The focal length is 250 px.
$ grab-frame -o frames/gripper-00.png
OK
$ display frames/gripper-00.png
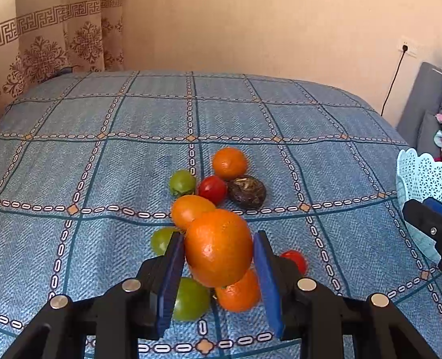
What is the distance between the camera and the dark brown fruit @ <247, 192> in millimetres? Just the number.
252

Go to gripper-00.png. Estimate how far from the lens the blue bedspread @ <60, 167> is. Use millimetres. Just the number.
264

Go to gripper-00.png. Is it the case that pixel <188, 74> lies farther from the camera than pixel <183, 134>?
Yes

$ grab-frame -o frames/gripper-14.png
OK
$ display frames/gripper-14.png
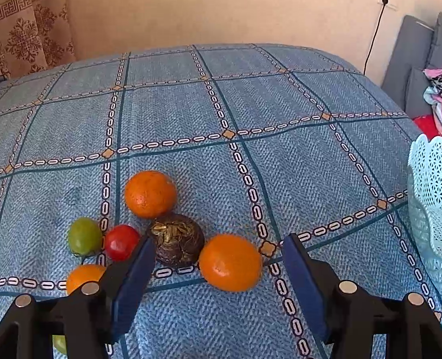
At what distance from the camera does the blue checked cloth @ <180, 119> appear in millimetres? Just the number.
267

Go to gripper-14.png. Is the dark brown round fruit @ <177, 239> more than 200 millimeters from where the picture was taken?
No

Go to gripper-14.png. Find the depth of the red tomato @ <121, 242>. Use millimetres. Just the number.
154

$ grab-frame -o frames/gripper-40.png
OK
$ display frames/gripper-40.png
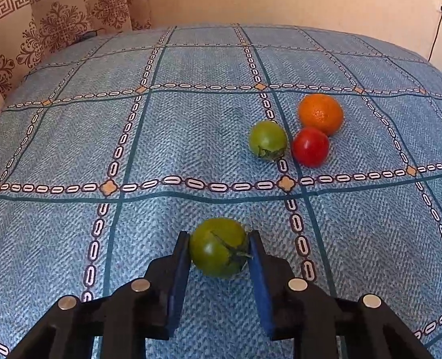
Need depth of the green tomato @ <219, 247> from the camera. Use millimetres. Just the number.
104

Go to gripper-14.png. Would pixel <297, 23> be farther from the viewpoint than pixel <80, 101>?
Yes

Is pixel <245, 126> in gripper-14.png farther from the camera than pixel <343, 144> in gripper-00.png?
No

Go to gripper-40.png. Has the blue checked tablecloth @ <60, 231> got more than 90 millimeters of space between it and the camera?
Yes

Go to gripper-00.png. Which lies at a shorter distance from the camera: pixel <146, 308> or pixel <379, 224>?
pixel <146, 308>

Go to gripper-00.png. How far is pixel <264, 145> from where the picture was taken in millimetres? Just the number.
346

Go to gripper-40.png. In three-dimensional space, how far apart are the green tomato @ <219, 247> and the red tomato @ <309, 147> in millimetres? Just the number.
104

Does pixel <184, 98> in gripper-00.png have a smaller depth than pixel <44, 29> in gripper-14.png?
Yes

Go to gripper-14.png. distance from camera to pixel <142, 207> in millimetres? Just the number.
173

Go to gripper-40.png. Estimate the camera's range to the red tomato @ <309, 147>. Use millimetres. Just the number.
167

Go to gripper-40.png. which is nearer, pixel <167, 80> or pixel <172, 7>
pixel <167, 80>

